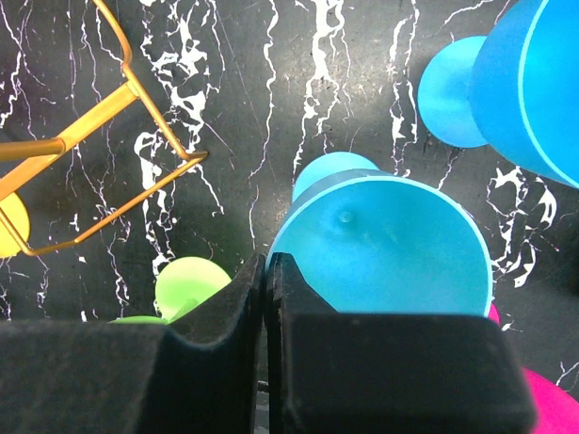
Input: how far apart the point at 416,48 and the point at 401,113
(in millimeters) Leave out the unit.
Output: 44
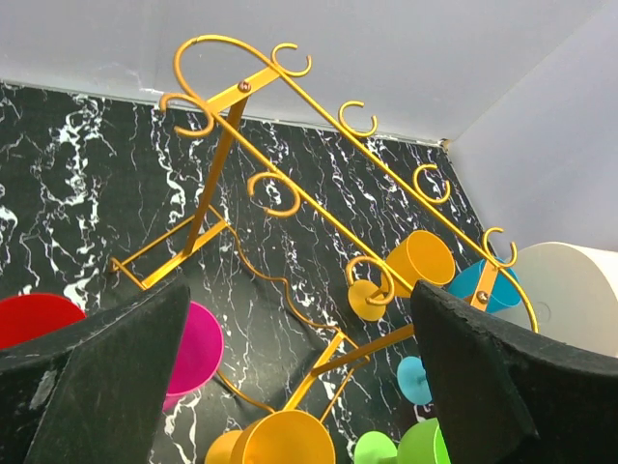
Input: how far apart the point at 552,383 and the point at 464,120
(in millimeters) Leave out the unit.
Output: 1045
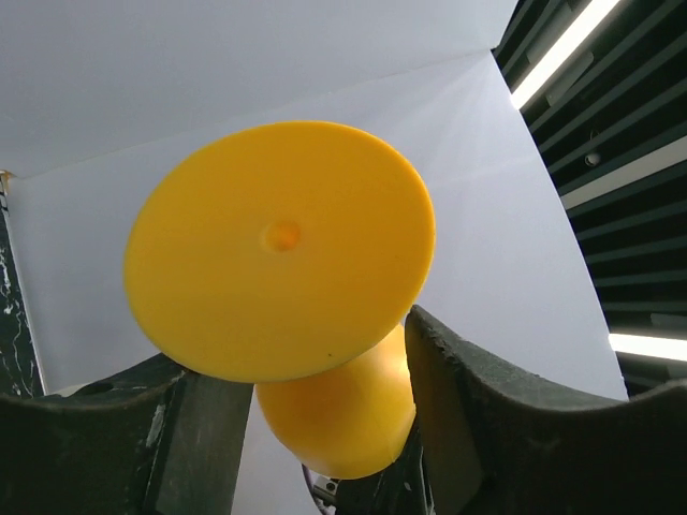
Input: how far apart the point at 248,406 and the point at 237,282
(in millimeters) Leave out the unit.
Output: 65
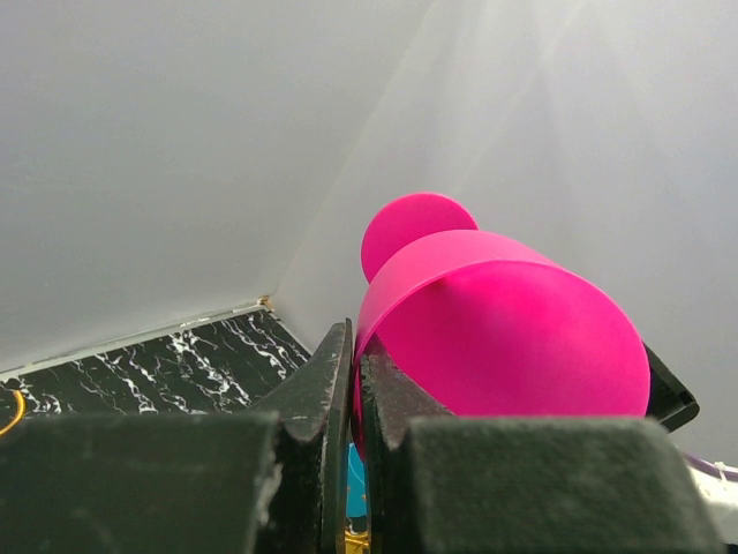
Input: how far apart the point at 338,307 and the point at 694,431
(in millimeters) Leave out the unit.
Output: 670
